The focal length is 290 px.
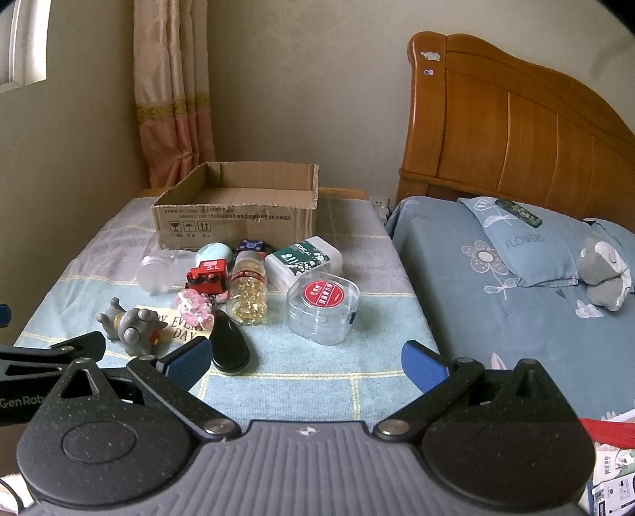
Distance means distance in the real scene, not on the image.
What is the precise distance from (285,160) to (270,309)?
35.85 inches

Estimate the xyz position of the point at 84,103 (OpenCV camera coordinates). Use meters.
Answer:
(-0.581, -0.442, 0.511)

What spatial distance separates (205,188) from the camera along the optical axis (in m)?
0.61

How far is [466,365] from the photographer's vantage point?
3.25 inches

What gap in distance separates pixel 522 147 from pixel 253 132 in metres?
1.03

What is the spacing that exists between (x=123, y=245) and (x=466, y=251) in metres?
0.77

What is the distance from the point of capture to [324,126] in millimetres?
1027

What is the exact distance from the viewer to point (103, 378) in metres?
0.07

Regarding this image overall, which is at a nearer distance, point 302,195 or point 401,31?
point 302,195

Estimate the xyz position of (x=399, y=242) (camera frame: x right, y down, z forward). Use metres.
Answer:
(0.291, -0.095, 0.902)

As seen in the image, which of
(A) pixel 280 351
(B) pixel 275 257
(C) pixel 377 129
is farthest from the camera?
(C) pixel 377 129

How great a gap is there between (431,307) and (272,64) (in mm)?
976

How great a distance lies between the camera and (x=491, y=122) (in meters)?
0.78

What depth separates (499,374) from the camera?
3.05 inches

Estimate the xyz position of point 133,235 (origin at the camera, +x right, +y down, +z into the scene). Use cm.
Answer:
(-31.2, -6.6, 46.4)

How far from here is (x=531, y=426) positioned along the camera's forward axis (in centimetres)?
4.5

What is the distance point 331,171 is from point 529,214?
2.481 ft

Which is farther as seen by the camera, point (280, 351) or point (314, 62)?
point (314, 62)

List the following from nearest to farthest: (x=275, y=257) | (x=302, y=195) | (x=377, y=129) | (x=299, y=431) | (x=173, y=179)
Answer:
1. (x=299, y=431)
2. (x=275, y=257)
3. (x=302, y=195)
4. (x=173, y=179)
5. (x=377, y=129)

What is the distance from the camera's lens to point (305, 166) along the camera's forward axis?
59.9cm

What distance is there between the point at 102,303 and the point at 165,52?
71.5 centimetres

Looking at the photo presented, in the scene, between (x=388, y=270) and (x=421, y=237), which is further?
(x=421, y=237)

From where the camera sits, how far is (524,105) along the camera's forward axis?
724 mm
